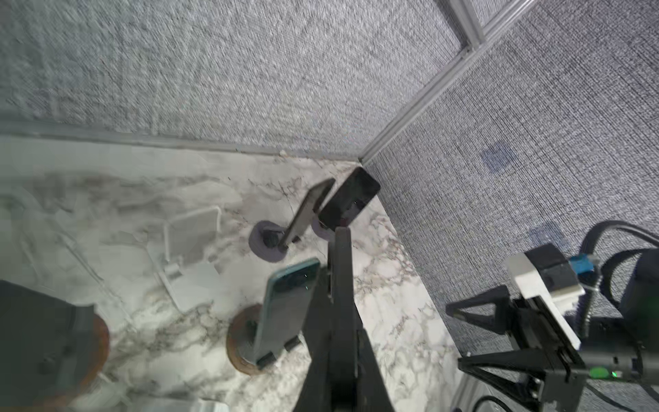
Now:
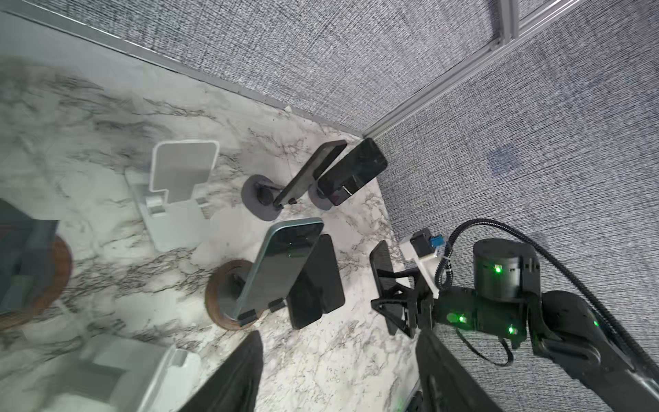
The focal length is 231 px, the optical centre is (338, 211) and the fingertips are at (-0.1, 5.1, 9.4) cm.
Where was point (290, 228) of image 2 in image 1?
[288, 274]
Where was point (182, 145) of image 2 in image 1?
[188, 218]
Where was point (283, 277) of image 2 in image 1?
[294, 315]
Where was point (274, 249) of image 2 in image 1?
[280, 291]
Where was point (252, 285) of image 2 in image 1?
[263, 330]
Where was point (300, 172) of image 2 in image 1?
[297, 215]
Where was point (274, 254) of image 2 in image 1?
[281, 295]
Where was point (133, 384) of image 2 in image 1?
out of view
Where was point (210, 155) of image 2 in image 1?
[213, 220]
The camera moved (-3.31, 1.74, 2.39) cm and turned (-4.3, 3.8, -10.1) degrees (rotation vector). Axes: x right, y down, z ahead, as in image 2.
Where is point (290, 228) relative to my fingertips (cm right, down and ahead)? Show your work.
Same point in image 1: (288, 274)
Lens distortion: small
With the camera's turn undone = (288, 274) rotated by (4.3, -3.8, 10.1) degrees = (264, 246)
Disparity in x = 264 - 290 = -26 px
Pixels from centre = 264 - 338 = -74 px
Depth = (focal length × move right - pixels from centre × move ahead) / disparity = (231 × (-3.31) - (-74) × 2.39) / (-26) = (-764.61 - (-176.86)) / (-26) = -587.75 / (-26) = 22.6 cm
Right of the camera = (x - centre x) × depth / focal length = (290 - 338) × 22.6 / 231 = -4.7 cm
Down from the camera = (y - centre y) × depth / focal length = (228 - 211) × 22.6 / 231 = 1.7 cm
From the fingertips = (right, down, depth) - fingertips = (-4.7, 1.7, 22.6) - (-0.1, 5.1, 9.4) = (-4.6, -3.4, 13.2) cm
Between the fingers? no
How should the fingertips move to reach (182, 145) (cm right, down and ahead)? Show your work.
Same point in image 1: (188, 218)
Lens distortion: small, but non-square pixels can throw off triangulation
Estimated depth ≈ 23.5 cm
Right of the camera ≈ -16.0 cm
Down from the camera ≈ -6.3 cm
From the fingertips = (right, down, depth) - fingertips = (-16.0, -6.3, 23.5) - (-0.1, 5.1, 9.4) = (-15.9, -11.4, 14.1) cm
Between the fingers? no
